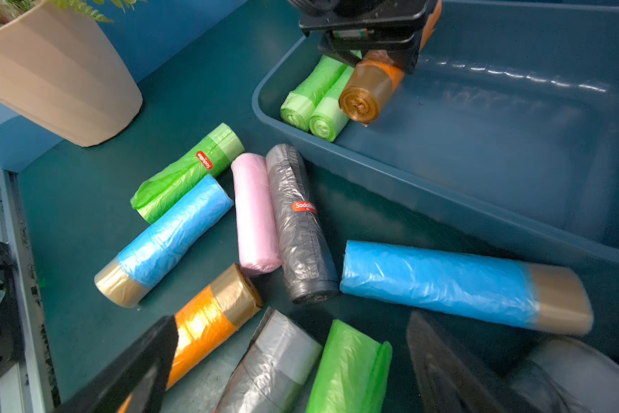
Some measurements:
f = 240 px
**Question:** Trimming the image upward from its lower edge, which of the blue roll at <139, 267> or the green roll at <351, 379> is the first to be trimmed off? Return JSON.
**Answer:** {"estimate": "the green roll"}

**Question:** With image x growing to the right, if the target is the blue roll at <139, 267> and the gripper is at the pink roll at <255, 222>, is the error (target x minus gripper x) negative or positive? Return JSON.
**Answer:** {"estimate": "negative"}

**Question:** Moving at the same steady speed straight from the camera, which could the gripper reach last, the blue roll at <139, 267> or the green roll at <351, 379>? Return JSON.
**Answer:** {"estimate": "the blue roll"}

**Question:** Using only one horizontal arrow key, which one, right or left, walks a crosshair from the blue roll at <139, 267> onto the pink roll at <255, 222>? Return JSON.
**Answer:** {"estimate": "right"}

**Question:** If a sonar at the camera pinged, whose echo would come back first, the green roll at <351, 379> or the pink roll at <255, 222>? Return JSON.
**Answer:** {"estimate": "the green roll"}

